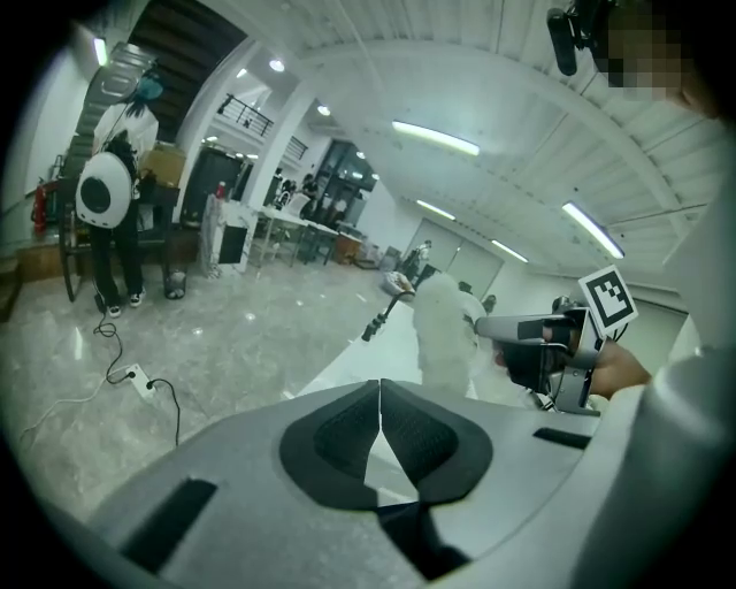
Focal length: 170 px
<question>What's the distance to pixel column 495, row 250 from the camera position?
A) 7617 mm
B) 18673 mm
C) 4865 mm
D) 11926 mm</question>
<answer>C) 4865 mm</answer>
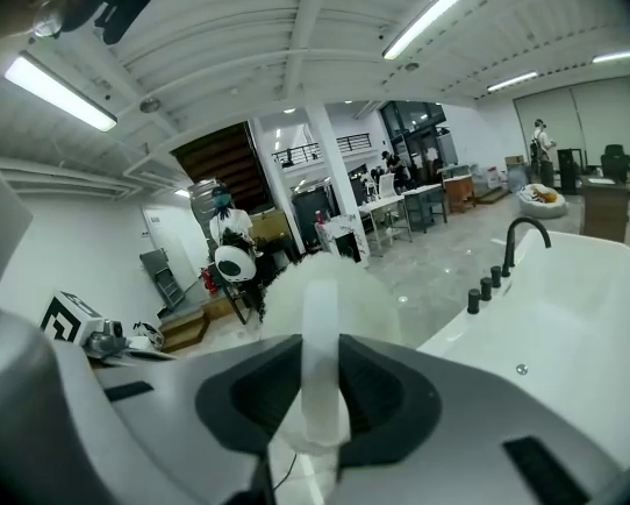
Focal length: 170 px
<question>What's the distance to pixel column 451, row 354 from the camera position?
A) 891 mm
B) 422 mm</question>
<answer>B) 422 mm</answer>
